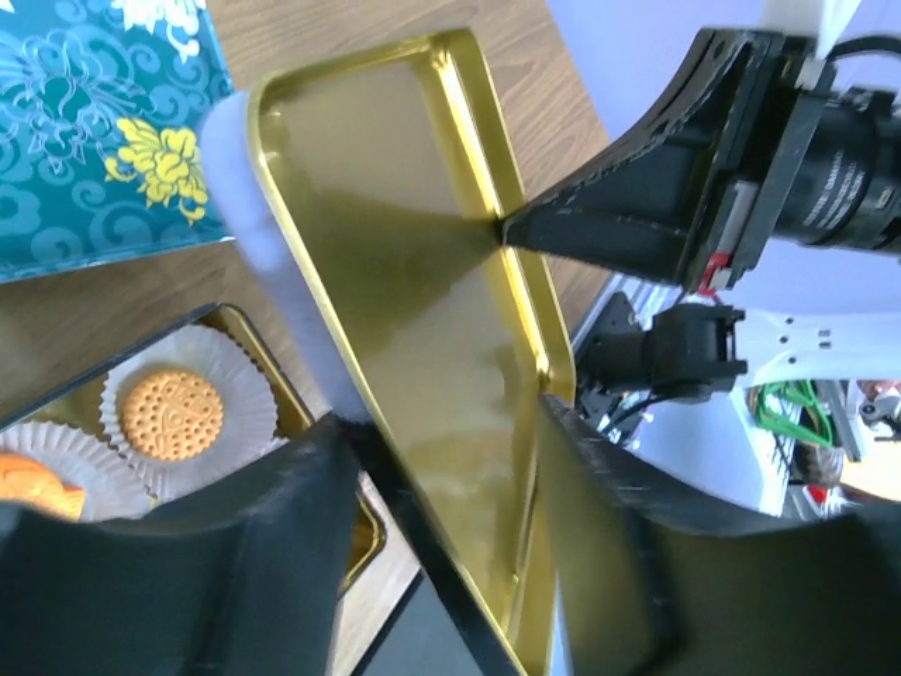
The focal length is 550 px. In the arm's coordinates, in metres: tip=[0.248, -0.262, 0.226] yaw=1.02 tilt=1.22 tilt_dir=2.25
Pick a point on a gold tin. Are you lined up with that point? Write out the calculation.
Gold tin: pixel (386, 168)
Where the gripper would land if lowered vertically: (197, 434)
Offset right in the picture ≈ -0.006 m, after correcting for the viewing angle (in raw pixels, the point is right of the landing spot)
Offset up in the picture ≈ 0.078 m
Picture right, in the arm's axes = (cos(yaw), sin(yaw)) = (cos(1.02), sin(1.02)) = (0.523, 0.852)
Picture up, in the arm's axes = (-sin(yaw), cos(yaw)) = (-0.852, 0.523)
Move = offset right × picture right + offset up × picture up = -0.006 × (0.523, 0.852) + 0.078 × (-0.852, 0.523) = (-0.070, 0.036) m
Goal = tip + move = (0.248, -0.262) + (-0.070, 0.036) = (0.178, -0.226) m
Distance to move = √((-0.070)² + 0.036²) = 0.079 m
Lined up (within 0.02 m)? 0.079 ≥ 0.02, so no
